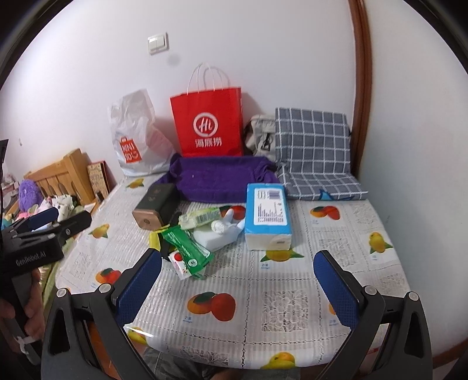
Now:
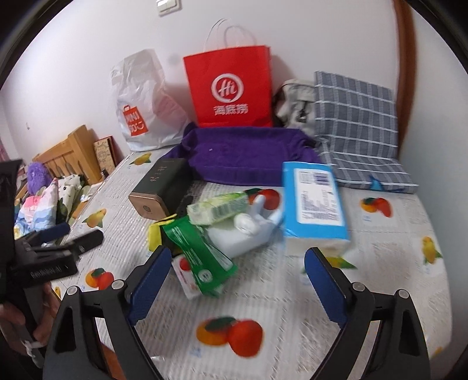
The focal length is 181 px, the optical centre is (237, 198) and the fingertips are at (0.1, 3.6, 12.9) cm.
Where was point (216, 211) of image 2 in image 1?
[199, 219]
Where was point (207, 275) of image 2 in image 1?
[194, 262]
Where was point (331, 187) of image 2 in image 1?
[281, 200]
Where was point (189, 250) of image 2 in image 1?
[180, 247]
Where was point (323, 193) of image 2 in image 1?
[275, 204]
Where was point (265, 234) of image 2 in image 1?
[233, 235]
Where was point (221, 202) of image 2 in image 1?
[202, 213]
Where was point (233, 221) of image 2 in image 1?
[210, 225]
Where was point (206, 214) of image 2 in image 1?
[192, 220]
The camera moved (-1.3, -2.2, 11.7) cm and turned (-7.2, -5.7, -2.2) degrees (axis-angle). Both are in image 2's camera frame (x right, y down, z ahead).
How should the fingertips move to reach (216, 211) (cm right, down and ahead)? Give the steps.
In image 1: (199, 219)
Lens distortion: small
Corrected for the turn = (199, 219) rotated by (7.2, 5.7, 2.2) degrees = (217, 195)
Disparity in y = 195 - 211 = -16 px
Pixels from centre = 195 - 198 = -3 px
Depth = (focal length × move down - pixels from centre × move ahead) / disparity = (181 × (-2.2) - (-3) × 11.7) / (-16) = (-398.2 - (-35.1)) / (-16) = -363.1 / (-16) = 22.7 cm
Right of the camera = (x - centre x) × depth / focal length = (216 - 237) × 22.7 / 181 = -2.6 cm
Down from the camera = (y - centre y) × depth / focal length = (211 - 198) × 22.7 / 181 = 1.6 cm
Offset = (right, down, depth) - fingertips = (-2.6, 1.6, 22.7) - (0.1, 3.6, 12.9) = (-2.7, -2.0, 9.8) cm
Between the fingers? no
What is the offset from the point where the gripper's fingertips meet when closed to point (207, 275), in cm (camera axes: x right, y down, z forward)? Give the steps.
In image 1: (194, 262)
Lens distortion: small
Corrected for the turn = (194, 262) rotated by (7.2, 5.7, 2.2) degrees = (212, 235)
Disparity in y = 235 - 275 = -40 px
Pixels from centre = 235 - 198 = 37 px
Depth = (focal length × move down - pixels from centre × move ahead) / disparity = (181 × (-2.2) - 37 × 11.7) / (-40) = (-398.2 - 432.9) / (-40) = -831.1 / (-40) = 20.8 cm
Right of the camera ≈ -3.8 cm
Down from the camera ≈ 9.6 cm
Offset = (right, down, depth) - fingertips = (-3.8, 9.6, 20.8) - (0.1, 3.6, 12.9) = (-3.9, 6.0, 7.9) cm
Between the fingers? no
